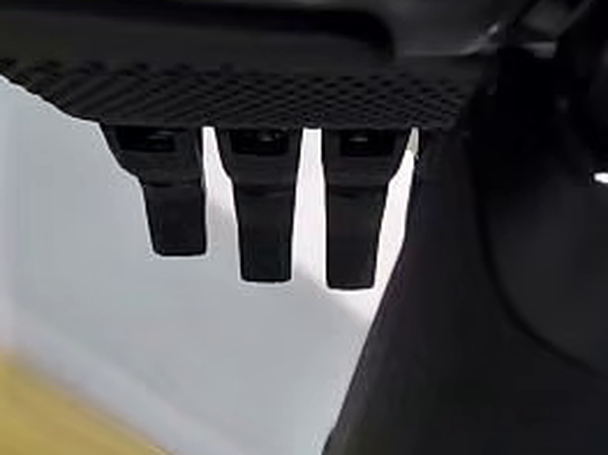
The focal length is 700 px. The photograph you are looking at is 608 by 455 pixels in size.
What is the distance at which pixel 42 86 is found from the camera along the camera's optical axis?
2.93 inches

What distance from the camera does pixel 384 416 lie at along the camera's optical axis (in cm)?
7.3

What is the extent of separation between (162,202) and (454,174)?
10.6 centimetres

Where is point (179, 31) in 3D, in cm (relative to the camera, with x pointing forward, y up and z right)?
(6.1, 1.7, -1.1)

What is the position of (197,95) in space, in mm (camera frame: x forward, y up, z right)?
(76, 14, -11)

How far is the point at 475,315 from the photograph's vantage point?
0.205 feet

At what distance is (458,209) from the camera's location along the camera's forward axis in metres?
0.06

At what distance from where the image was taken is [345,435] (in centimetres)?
8.0

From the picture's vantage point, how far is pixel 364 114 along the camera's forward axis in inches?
3.08

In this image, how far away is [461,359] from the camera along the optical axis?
65mm

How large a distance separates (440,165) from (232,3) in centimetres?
2.4

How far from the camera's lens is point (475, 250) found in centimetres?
6.1

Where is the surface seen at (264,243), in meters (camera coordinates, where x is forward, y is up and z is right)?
(0.177, -0.004, -0.010)

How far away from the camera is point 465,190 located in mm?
62
